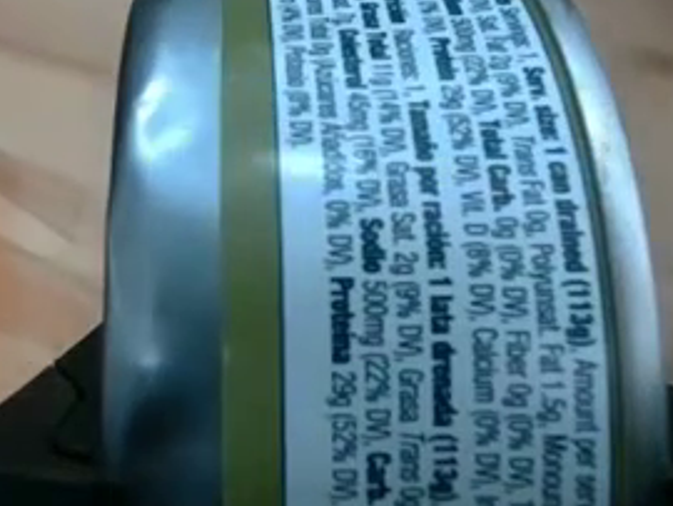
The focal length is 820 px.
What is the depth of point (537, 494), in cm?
5.7
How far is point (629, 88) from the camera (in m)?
0.337
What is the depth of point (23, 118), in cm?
43.9
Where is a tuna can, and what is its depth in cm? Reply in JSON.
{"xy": [387, 397], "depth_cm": 5.7}
